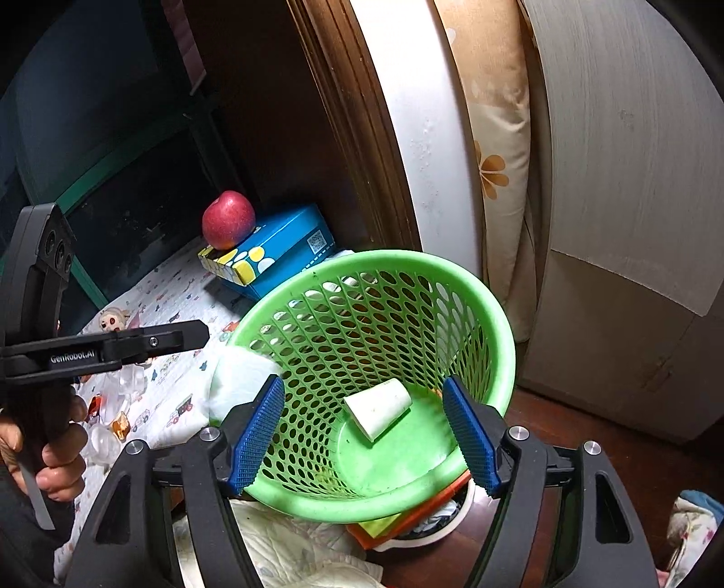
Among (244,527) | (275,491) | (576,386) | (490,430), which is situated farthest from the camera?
(576,386)

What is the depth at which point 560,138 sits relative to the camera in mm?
264

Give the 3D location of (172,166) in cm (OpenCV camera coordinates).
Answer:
(-63.1, -47.2, 68.4)

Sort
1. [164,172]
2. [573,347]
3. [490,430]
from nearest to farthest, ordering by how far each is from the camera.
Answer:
1. [490,430]
2. [573,347]
3. [164,172]

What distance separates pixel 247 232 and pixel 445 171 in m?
0.374

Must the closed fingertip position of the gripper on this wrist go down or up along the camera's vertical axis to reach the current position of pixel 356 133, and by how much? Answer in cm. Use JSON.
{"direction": "up", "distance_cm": 24.4}

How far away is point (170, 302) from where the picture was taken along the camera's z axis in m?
0.562

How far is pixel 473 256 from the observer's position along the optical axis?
0.678 meters

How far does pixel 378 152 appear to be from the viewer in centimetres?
31.3

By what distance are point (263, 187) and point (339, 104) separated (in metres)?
0.275

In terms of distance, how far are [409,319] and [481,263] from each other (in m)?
0.497

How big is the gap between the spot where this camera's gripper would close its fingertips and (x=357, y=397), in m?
0.275

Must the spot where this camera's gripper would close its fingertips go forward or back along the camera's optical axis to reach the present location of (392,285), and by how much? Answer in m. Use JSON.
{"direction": "forward", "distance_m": 0.189}

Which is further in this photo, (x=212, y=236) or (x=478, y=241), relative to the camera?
(x=478, y=241)

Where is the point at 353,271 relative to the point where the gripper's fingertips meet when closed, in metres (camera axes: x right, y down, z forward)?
(-0.011, -0.079, 0.191)

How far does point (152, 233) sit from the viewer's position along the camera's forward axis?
2.357 ft

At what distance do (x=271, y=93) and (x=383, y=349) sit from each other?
0.400 m

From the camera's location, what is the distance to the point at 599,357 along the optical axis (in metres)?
0.445

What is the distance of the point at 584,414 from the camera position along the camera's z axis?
588 millimetres

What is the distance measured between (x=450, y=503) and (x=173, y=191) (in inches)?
44.43

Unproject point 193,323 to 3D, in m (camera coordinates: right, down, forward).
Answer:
(-0.102, 0.009, 0.147)

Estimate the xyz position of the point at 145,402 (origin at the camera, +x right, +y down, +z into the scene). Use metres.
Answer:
(-0.346, 0.152, 0.330)

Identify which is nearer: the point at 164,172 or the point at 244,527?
the point at 244,527

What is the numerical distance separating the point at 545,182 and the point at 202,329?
2.323 ft

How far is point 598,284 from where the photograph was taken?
0.358 meters

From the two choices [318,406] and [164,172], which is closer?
[318,406]

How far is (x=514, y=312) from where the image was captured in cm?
77.5
